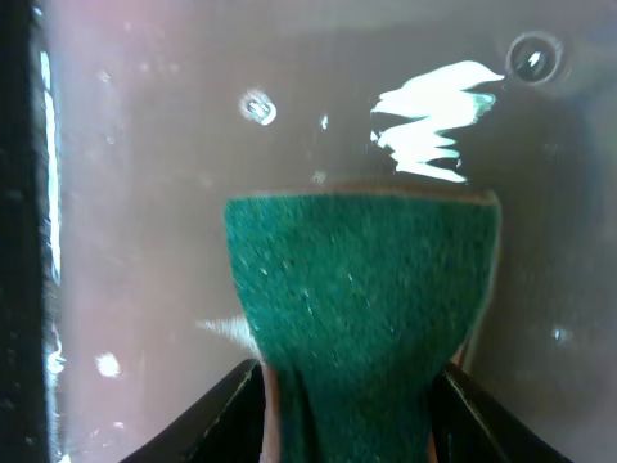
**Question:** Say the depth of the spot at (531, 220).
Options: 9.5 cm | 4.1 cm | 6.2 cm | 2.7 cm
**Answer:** 9.5 cm

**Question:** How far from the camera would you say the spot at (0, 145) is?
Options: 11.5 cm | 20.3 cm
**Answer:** 11.5 cm

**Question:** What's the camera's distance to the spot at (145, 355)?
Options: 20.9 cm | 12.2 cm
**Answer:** 12.2 cm

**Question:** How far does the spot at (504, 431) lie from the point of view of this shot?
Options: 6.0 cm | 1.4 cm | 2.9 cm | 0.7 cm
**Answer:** 6.0 cm

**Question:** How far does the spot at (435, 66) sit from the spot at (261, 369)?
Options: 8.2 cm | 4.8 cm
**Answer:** 8.2 cm

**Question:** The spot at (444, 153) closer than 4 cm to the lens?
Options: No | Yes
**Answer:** No

